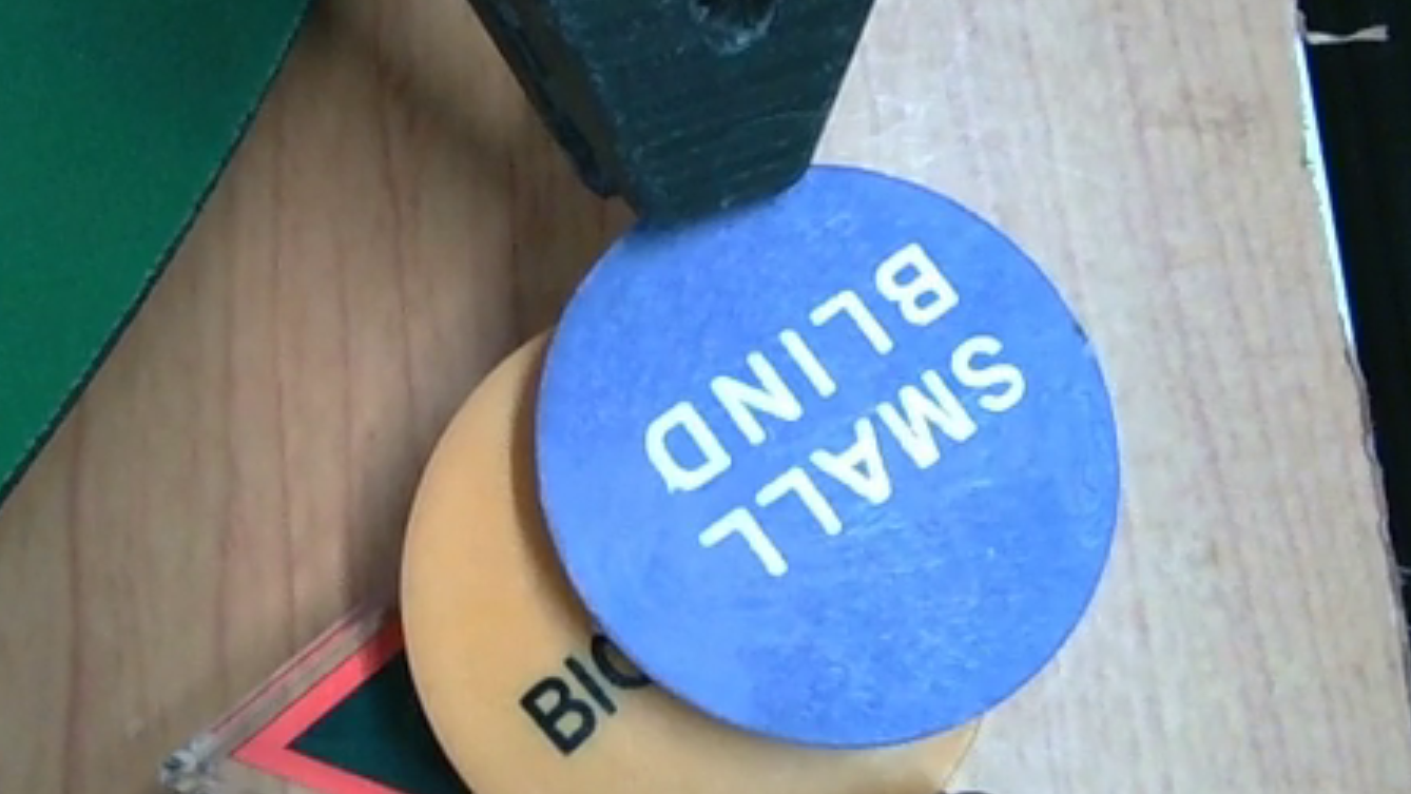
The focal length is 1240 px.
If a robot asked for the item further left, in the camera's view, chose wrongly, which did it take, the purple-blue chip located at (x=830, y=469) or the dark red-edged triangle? the purple-blue chip
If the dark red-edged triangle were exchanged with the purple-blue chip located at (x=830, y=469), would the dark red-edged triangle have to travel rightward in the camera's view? yes
